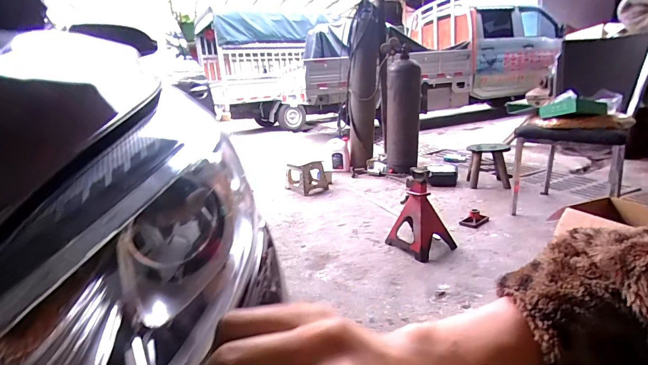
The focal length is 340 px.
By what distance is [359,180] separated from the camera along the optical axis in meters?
2.797

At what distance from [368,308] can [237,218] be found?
105.4 cm

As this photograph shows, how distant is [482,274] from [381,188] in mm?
1263

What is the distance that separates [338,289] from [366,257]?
267 millimetres

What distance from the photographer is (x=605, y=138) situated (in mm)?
1464

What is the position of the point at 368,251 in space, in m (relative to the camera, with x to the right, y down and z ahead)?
(0.220, 0.339, 1.681)

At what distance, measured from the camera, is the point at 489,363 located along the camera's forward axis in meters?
0.207

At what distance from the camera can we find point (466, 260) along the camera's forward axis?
1.483 metres

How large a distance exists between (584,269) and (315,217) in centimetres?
183.3

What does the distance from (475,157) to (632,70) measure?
2.818 feet

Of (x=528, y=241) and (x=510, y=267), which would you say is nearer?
(x=510, y=267)

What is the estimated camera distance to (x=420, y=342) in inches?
8.29

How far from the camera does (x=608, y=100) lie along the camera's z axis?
5.220ft

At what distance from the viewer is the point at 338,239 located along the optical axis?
1817 millimetres

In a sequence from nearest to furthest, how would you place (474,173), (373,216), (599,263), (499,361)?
1. (499,361)
2. (599,263)
3. (373,216)
4. (474,173)

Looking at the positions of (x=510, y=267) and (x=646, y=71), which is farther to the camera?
(x=646, y=71)

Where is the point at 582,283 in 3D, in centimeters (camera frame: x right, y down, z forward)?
(18.4, 7.2, 24.4)

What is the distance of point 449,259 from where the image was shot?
1536 mm

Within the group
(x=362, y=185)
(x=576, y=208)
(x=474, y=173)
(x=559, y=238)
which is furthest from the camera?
(x=362, y=185)

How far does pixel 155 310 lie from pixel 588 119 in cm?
186.0

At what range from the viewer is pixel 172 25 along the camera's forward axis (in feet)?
7.092

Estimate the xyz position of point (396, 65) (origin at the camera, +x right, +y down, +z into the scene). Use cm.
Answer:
(51.3, -82.3, 241.2)

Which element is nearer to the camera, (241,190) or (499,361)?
(499,361)
